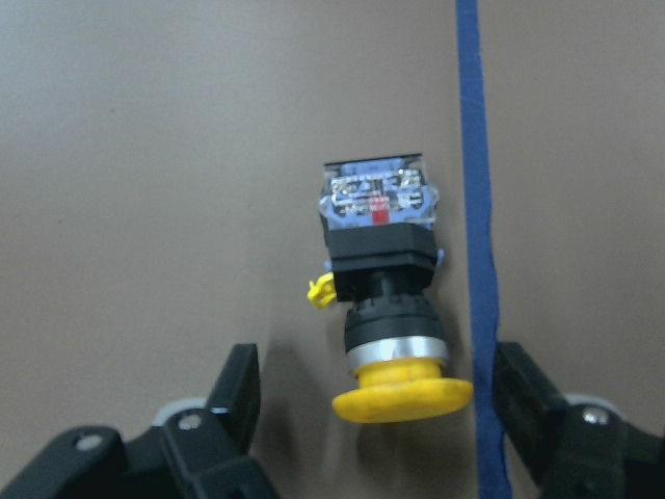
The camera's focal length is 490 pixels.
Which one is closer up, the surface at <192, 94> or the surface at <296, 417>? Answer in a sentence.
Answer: The nearer one is the surface at <296, 417>.
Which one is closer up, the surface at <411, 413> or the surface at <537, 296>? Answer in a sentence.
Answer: The nearer one is the surface at <411, 413>.
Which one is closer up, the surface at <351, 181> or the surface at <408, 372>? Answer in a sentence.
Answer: The nearer one is the surface at <408, 372>.
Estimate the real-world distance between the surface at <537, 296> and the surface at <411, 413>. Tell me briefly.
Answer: Close to 2.5 in.
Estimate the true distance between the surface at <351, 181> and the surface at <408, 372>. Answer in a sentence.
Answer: That's roughly 2.4 in.
